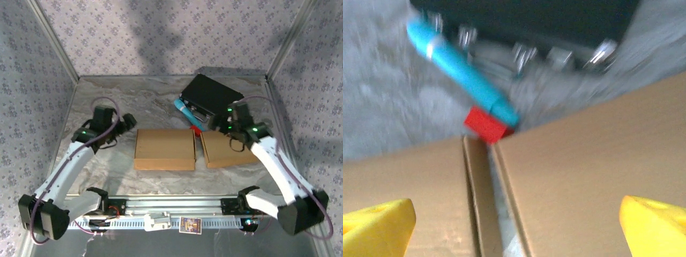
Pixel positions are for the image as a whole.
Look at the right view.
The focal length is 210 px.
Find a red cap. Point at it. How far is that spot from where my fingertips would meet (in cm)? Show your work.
Where the fingertips would meet: pixel (517, 208), depth ~ 9.3 cm
Red cap: pixel (485, 125), depth ~ 27.2 cm
Forward = object depth - fingertip depth = 27.2 - 9.3 = 17.9 cm
Right of the fingertips ~ -4.0 cm
Down from the fingertips ~ -4.0 cm
Total distance = sqrt(forward**2 + right**2 + down**2) = sqrt(17.9**2 + (-4.0)**2 + (-4.0)**2) = 18.8 cm
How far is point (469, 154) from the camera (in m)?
0.25
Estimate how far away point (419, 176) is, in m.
0.26
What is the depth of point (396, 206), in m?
0.08
